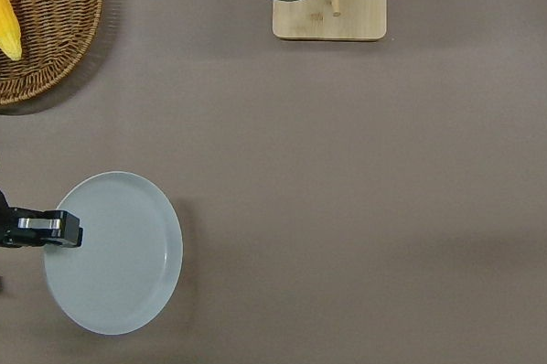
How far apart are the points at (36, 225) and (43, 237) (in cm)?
4.5
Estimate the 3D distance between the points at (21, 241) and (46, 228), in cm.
3.2
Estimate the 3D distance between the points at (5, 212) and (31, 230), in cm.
3.2
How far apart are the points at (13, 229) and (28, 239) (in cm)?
4.1
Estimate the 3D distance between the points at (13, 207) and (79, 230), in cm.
9.2
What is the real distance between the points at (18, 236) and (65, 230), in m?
0.04
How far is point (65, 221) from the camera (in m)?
0.63
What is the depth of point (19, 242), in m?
0.62
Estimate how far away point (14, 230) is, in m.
0.60
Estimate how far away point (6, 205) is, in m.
0.59
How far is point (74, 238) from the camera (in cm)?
69.4
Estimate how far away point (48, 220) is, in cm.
61.6
